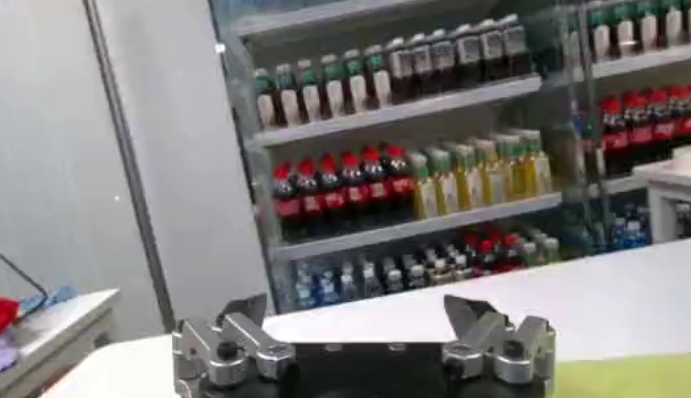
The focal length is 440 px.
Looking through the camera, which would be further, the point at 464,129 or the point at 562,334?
the point at 464,129

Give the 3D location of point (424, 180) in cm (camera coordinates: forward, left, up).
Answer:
(136.0, -24.6, 5.7)

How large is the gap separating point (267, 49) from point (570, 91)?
987mm

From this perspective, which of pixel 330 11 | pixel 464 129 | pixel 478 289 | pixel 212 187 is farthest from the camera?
pixel 212 187

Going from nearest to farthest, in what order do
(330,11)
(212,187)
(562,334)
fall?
1. (562,334)
2. (330,11)
3. (212,187)

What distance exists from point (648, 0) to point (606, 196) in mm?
631

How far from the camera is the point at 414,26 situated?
1529mm

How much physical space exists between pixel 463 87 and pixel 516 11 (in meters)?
0.30

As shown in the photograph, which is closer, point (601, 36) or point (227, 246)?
point (601, 36)

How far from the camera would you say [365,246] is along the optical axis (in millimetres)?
1574

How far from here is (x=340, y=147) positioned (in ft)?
5.34

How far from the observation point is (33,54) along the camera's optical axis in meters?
1.83

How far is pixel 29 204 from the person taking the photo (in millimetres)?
1913

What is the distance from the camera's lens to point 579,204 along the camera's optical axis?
4.226ft

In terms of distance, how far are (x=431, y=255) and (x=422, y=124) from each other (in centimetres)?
50.2

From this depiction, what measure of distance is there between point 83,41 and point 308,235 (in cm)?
137.3

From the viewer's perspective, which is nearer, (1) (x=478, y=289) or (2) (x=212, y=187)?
(1) (x=478, y=289)

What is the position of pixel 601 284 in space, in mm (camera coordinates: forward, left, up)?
(552, -320, -107)

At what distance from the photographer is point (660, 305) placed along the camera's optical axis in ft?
1.55

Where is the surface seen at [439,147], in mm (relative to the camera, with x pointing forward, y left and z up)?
(1469, -314, 172)

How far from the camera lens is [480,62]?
1358mm

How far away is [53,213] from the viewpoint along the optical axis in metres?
1.92

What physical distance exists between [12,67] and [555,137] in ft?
7.19
